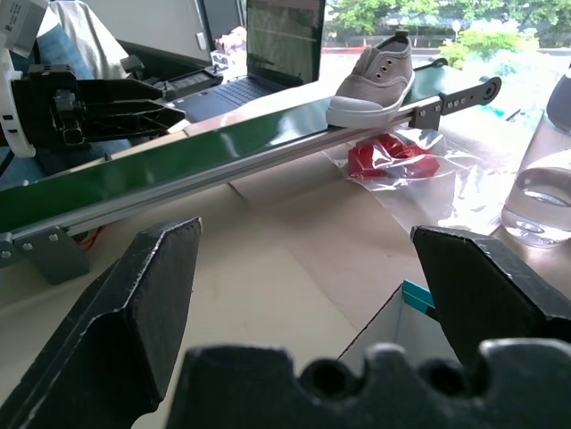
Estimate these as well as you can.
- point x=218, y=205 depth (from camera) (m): 0.431
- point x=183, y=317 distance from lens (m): 0.084
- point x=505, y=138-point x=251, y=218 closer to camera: point x=251, y=218
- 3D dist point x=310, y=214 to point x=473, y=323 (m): 0.329
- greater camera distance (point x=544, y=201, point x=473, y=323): point x=544, y=201
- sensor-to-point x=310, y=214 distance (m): 0.401
